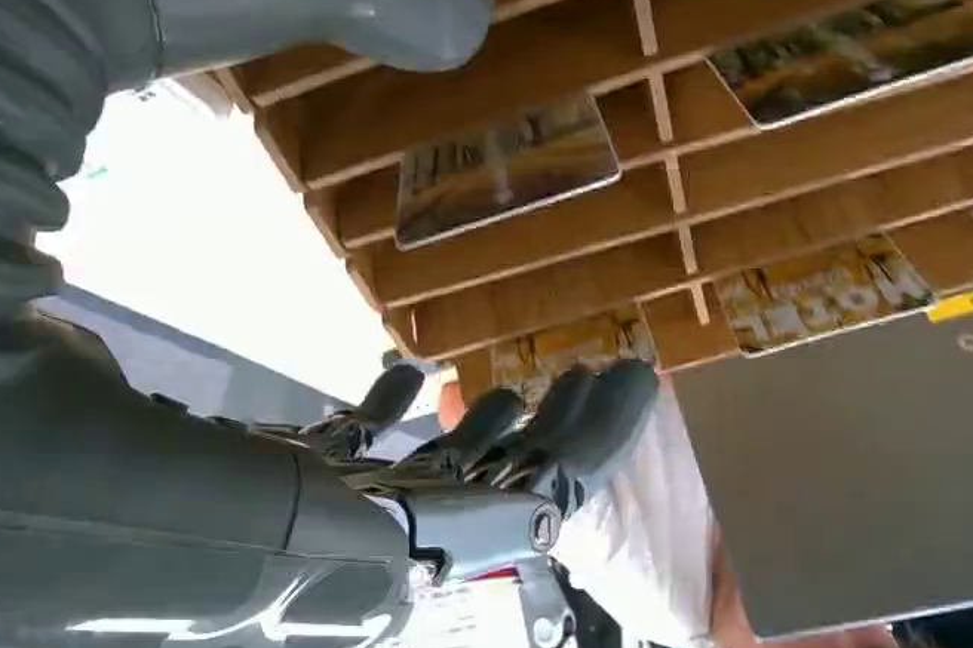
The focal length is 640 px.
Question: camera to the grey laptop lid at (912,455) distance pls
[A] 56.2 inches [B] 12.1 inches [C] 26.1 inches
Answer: [B]

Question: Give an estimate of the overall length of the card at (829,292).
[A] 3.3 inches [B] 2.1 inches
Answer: [B]

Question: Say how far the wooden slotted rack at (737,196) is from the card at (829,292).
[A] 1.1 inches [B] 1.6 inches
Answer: [B]

